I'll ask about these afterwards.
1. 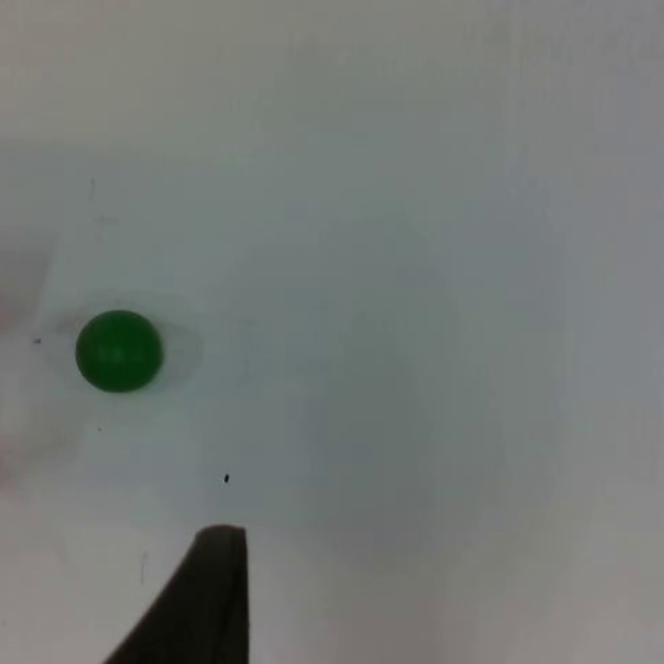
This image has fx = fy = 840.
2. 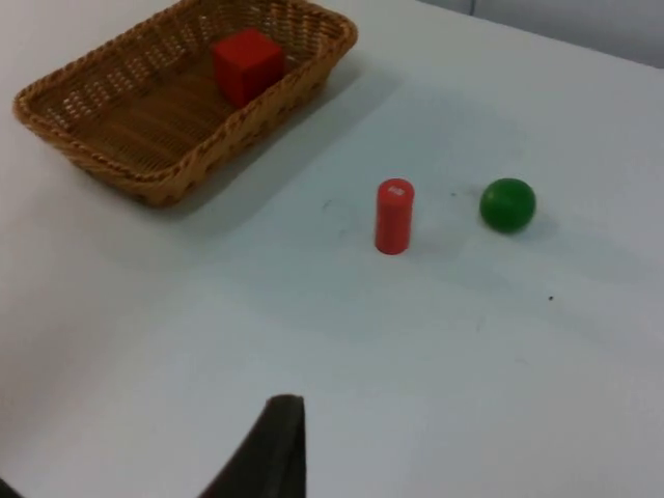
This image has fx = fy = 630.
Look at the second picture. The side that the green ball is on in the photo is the right.
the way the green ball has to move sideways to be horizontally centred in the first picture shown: right.
